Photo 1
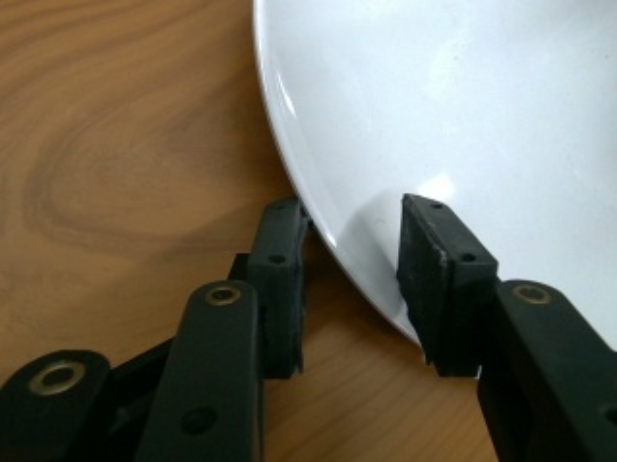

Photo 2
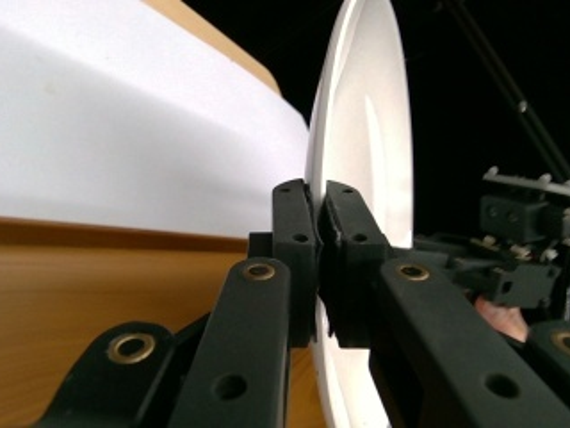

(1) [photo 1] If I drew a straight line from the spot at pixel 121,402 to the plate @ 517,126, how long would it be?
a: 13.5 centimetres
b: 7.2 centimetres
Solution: a
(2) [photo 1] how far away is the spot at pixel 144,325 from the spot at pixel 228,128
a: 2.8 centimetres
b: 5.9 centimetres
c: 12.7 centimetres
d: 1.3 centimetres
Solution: b
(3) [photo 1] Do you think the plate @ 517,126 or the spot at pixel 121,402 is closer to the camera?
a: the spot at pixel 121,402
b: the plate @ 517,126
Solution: a
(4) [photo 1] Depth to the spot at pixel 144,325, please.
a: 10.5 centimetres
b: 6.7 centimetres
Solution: a
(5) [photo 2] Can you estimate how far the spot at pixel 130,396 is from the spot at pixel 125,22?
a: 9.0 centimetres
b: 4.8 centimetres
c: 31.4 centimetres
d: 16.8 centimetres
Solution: c
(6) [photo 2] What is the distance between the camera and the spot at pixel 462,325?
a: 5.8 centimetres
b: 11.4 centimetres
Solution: a
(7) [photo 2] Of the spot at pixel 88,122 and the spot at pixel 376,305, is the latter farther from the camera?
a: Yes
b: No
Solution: b
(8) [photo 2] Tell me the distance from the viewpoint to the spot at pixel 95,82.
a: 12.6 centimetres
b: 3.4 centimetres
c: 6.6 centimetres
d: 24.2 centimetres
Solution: d
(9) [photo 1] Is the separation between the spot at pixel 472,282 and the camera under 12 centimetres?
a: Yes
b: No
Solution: a
